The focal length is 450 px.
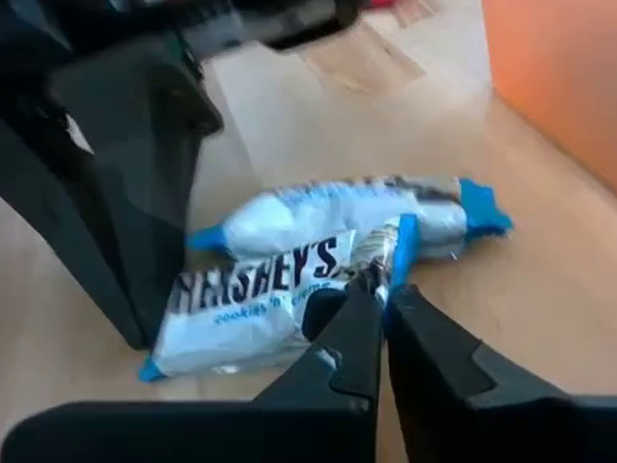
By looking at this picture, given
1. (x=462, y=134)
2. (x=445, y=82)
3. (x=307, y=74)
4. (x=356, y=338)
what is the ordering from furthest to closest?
(x=307, y=74)
(x=445, y=82)
(x=462, y=134)
(x=356, y=338)

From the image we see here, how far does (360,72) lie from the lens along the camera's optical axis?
8.66 inches

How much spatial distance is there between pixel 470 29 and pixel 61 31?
184 mm

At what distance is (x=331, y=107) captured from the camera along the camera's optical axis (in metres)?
0.206

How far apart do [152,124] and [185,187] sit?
0.070ft

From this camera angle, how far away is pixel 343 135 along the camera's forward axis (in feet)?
0.616

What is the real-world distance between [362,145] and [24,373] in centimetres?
13.8

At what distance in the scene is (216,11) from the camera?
13.1 centimetres

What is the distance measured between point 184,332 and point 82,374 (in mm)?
39

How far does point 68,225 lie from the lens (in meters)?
0.129

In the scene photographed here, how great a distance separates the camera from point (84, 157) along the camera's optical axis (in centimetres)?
13.6

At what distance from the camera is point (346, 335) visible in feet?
0.250

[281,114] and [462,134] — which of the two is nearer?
[462,134]

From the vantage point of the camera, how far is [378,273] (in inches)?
4.23

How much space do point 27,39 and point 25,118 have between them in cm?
2.0

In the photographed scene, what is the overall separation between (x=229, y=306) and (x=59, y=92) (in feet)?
0.235

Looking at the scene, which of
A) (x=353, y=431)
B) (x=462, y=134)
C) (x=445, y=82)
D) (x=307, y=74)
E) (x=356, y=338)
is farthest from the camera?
(x=307, y=74)

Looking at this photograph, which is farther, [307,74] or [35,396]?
[307,74]

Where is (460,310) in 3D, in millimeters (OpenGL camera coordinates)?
(41, -22, -120)

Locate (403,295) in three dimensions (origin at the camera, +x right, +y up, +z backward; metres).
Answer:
(0.021, -0.014, -0.096)

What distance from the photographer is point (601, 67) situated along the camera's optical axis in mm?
115

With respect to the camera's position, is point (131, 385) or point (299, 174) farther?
point (299, 174)

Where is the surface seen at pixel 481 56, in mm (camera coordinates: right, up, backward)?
(80, 81, -203)
